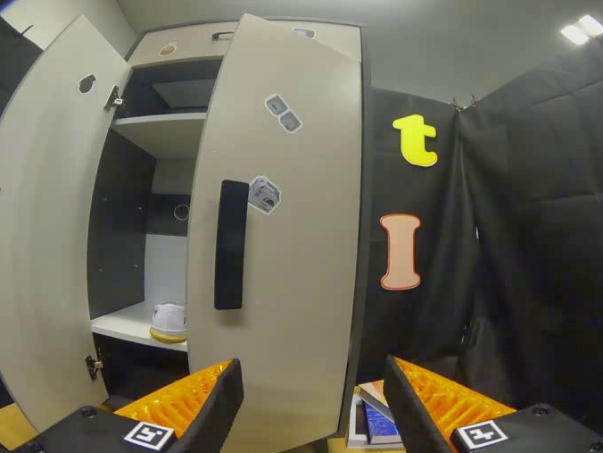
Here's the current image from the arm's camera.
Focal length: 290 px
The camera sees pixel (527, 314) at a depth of 0.659 m.
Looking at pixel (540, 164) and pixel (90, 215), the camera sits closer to pixel (90, 215).
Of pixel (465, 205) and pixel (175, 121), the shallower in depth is pixel (175, 121).
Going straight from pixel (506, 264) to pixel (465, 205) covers 0.342 m.
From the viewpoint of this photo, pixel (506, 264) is 0.800 m away.
